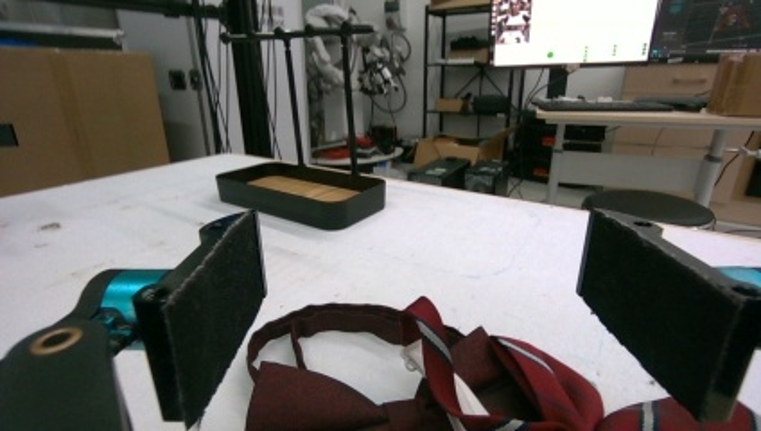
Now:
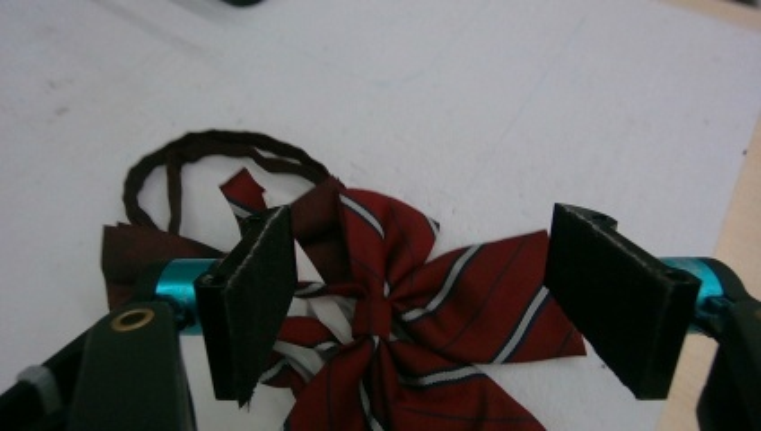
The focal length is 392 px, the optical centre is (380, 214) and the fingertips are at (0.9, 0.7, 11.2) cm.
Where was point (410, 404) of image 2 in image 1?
out of view
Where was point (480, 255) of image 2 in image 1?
[659, 411]
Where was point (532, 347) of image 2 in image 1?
out of view
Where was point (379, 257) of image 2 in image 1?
[567, 398]
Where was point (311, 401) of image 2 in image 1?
out of view
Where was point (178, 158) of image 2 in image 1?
[299, 328]
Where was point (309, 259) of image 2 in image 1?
[480, 401]
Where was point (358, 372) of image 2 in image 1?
out of view
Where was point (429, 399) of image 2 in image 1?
out of view
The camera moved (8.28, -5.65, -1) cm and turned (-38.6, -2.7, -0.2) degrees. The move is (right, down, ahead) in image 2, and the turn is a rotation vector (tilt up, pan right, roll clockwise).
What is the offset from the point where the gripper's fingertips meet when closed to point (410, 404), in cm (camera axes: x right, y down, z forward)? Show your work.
Same point in image 1: out of view, so can't triangulate
Estimated depth ≈ 15.0 cm
Right of the camera = (x − centre x) × depth ÷ focal length = (410 − 380) × 15.0 ÷ 392 = 1.1 cm
Down from the camera = (y − centre y) × depth ÷ focal length = (404 − 214) × 15.0 ÷ 392 = 7.3 cm
Offset = (right, down, depth) − fingertips = (1.1, 7.3, 15.0) − (0.9, 0.7, 11.2) = (0.2, 6.6, 3.8) cm
Between the fingers? no
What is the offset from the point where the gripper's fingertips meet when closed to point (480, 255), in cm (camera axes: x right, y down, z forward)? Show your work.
Same point in image 1: (659, 411)
Lens distortion: small
Corrected for the turn = (659, 411) rotated by (38.6, 2.7, 0.2) degrees = (661, 134)
Parallax in x = 661 − 480 = 181 px
Pixels from centre = 661 − 380 = 281 px
Depth = (focal length × move right − pixels from centre × move ahead) ÷ parallax = (392 × 8.28 − 281 × (-1)) ÷ 181 = (3245.76 − (-281)) ÷ 181 = 3526.76 ÷ 181 = 19.5 cm
Right of the camera = (x − centre x) × depth ÷ focal length = (480 − 380) × 19.5 ÷ 392 = 5.0 cm
Down from the camera = (y − centre y) × depth ÷ focal length = (255 − 214) × 19.5 ÷ 392 = 2.0 cm
Offset = (right, down, depth) − fingertips = (5.0, 2.0, 19.5) − (0.9, 0.7, 11.2) = (4.1, 1.3, 8.3) cm
Between the fingers? no
